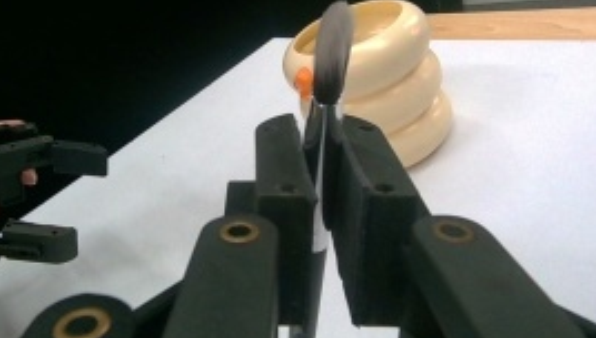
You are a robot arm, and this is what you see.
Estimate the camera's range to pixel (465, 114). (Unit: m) about 0.366 metres
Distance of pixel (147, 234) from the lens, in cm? about 40.3 centimetres
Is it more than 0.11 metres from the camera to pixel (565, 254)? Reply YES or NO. YES
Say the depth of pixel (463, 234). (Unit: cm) about 7.2 centimetres
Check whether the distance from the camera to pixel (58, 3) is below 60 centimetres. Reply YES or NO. NO
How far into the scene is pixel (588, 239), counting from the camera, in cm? about 25.1 centimetres
